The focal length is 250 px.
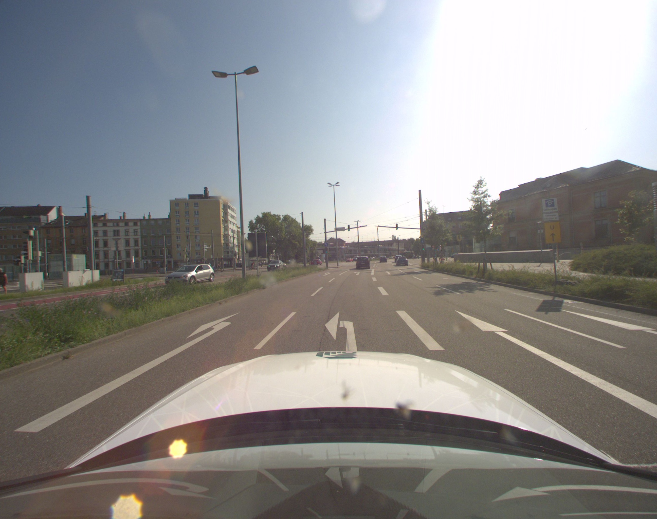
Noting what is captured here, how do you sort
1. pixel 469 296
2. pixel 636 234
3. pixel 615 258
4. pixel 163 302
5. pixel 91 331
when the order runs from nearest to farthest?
pixel 91 331
pixel 163 302
pixel 469 296
pixel 615 258
pixel 636 234

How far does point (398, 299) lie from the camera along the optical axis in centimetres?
882

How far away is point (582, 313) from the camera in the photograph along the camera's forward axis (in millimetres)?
6303

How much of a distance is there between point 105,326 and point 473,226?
1794 centimetres

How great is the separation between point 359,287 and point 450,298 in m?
4.74

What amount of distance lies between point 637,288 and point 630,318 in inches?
69.0

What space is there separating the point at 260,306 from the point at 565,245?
163 feet

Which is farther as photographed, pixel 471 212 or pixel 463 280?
pixel 471 212

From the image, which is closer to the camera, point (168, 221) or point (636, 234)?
point (636, 234)

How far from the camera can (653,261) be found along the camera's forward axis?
1110cm

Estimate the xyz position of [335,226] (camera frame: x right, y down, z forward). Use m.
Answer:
(0.39, -5.53, 43.15)

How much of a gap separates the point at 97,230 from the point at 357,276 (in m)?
94.9

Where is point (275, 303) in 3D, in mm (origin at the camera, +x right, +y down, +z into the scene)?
(-2019, 1592, 8625)

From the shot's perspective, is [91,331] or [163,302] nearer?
[91,331]

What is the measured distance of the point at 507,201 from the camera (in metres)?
47.1

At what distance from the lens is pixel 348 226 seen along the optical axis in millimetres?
35403

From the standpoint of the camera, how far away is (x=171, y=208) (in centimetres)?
7980

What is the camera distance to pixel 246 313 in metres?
7.20

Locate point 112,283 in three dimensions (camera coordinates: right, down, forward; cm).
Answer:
(-1605, 180, 1789)

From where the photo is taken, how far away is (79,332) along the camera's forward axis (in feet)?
15.6

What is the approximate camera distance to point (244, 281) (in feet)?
38.6

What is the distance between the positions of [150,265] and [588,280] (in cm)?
9755

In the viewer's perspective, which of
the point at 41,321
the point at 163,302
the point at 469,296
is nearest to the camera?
the point at 41,321
